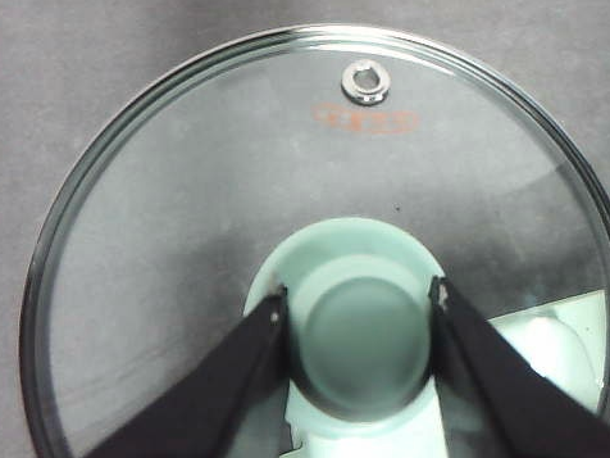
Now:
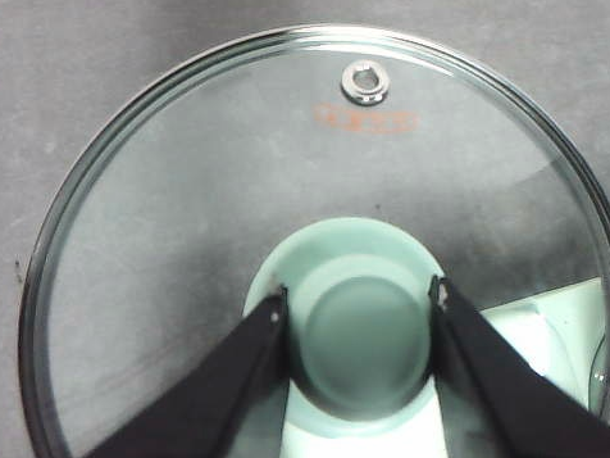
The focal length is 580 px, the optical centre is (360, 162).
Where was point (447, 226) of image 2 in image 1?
[467, 230]
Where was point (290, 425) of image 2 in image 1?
moved
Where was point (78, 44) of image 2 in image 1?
[106, 41]
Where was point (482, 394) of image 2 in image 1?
on the gripper
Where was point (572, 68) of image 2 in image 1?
[593, 76]
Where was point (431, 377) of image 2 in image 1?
on the gripper
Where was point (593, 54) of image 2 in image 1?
out of view
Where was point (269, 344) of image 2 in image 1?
on the gripper
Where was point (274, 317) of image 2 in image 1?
on the gripper
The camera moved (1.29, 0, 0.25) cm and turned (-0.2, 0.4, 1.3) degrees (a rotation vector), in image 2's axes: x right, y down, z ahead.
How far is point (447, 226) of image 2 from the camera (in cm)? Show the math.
In image 1: (467, 230)
Lens distortion: small
Without the rotation = (467, 230) rotated by (0.2, -0.4, -1.3) degrees = (464, 225)
Shift in x = 464 - 447 = 17 px
Pixels from centre = 464 - 360 = 104 px
Depth = (focal length * move right - pixels from centre * move ahead) / shift = (580 * 1.29 - 104 * 0.25) / 17 = (748.2 - 26) / 17 = 722.2 / 17 = 42.5 cm
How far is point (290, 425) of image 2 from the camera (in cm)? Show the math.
In image 1: it moved, so can't triangulate
Depth by eye ~ 11.9 cm
